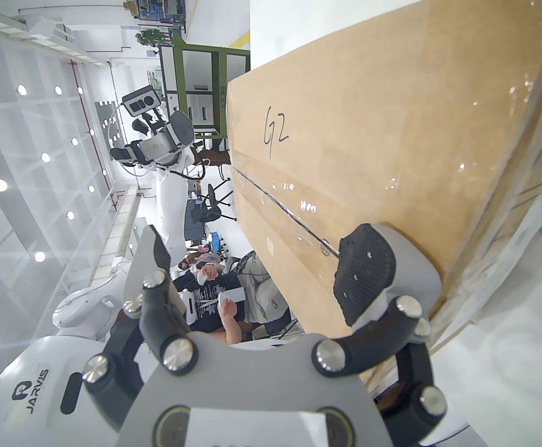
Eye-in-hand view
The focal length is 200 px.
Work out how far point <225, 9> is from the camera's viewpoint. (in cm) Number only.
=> 243.2
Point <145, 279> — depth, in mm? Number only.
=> 81
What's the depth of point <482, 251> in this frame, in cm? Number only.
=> 6.3
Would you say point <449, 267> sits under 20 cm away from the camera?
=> Yes
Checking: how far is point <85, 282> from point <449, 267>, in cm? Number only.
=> 633.0
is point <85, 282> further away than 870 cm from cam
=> No
